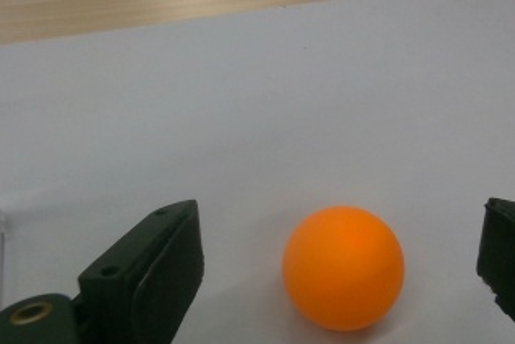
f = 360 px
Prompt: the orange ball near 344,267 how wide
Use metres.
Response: Probably around 0.038 metres.

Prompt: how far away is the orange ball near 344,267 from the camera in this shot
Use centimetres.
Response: 10.1 centimetres or so.

